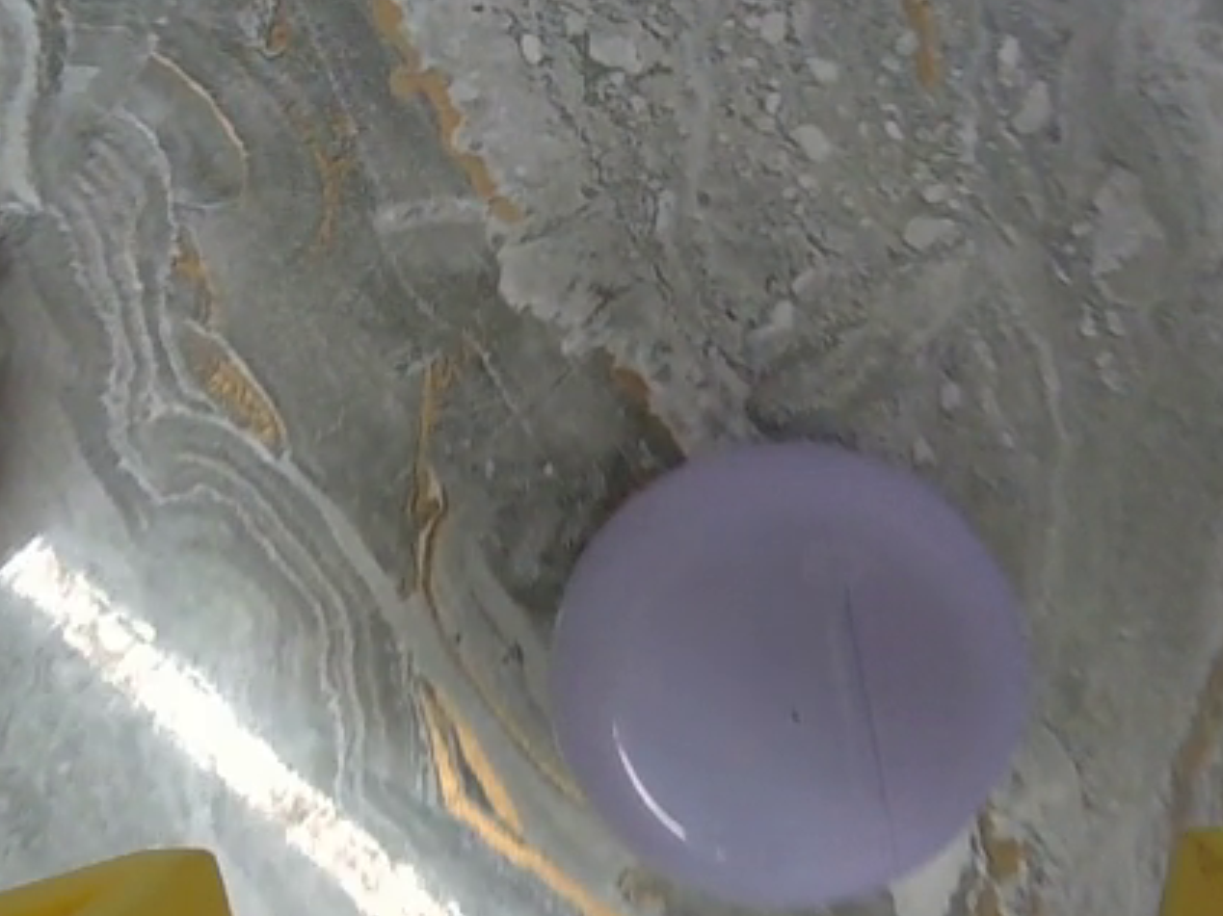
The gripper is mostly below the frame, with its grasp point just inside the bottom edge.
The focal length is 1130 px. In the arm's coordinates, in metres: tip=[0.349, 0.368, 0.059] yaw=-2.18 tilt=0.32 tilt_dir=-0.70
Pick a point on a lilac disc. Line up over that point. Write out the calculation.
Lilac disc: at (790, 648)
Spot straight below the gripper: (688, 791)
Error right in the image: about 0.011 m
Error up in the image: about 0.015 m
Image right, in the arm's axes = (cos(yaw), sin(yaw)) = (cos(-2.18), sin(-2.18)) = (-0.572, -0.820)
Image up, in the arm's axes = (-sin(yaw), cos(yaw)) = (0.820, -0.572)
Move = error right * image right + error up * image up = 0.011 * (-0.572, -0.820) + 0.015 * (0.820, -0.572) = (0.006, -0.018) m
Goal = tip + move = (0.349, 0.368) + (0.006, -0.018) = (0.355, 0.350) m
Distance to move = sqrt(0.006^2 + (-0.018)^2) = 0.019 m
Lined up to begin with (within 0.02 m)? 0.019 < 0.02, so yes
